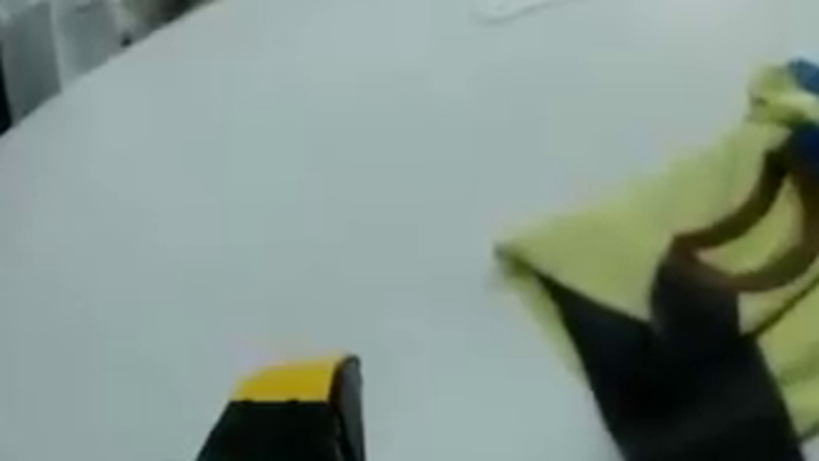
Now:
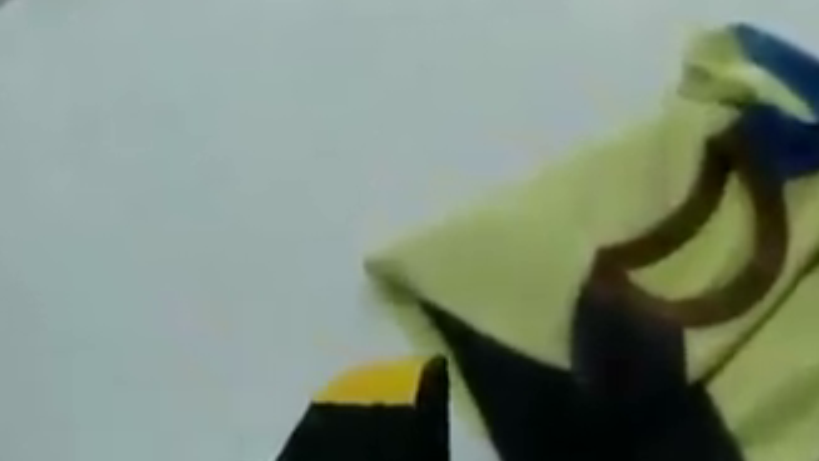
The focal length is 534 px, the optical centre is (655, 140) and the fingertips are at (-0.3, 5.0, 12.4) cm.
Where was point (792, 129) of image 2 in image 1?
out of view
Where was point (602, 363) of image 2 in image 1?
[673, 320]
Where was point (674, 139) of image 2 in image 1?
[741, 152]
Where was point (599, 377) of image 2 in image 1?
[671, 329]
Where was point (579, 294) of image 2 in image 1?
[659, 268]
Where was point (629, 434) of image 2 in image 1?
[692, 371]
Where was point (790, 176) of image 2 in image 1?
out of view
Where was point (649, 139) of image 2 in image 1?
[722, 151]
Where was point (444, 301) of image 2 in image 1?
[556, 275]
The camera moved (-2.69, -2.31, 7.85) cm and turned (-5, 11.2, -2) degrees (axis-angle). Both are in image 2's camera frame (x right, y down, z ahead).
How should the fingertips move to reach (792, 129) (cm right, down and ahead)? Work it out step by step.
In image 1: out of view, so can't triangulate
Estimated depth ≈ 31.4 cm
Right of the camera ≈ 8.2 cm
Down from the camera ≈ -0.7 cm
Offset = (right, down, depth) - fingertips = (8.2, -0.7, 31.4) - (-0.3, 5.0, 12.4) = (8.5, -5.7, 19.0) cm
Between the fingers? no
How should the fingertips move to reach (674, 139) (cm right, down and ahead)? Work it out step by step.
In image 1: (741, 152)
Lens distortion: small
With the camera's turn undone = (741, 152) rotated by (5, -11.2, 2) degrees = (636, 106)
Parallax in x = 636 - 674 = -38 px
Pixels from centre = 636 - 655 = -19 px
Depth = (focal length * move right - pixels from centre * move ahead) / parallax = (534 * (-2.69) - (-19) * 7.85) / (-38) = (-1436.46 - (-149.15)) / (-38) = -1287.31 / (-38) = 33.9 cm
Right of the camera = (x - centre x) * depth / focal length = (674 - 655) * 33.9 / 534 = 1.2 cm
Down from the camera = (y - centre y) * depth / focal length = (139 - 140) * 33.9 / 534 = -0.1 cm
Offset = (right, down, depth) - fingertips = (1.2, -0.1, 33.9) - (-0.3, 5.0, 12.4) = (1.5, -5.1, 21.5) cm
Between the fingers? no
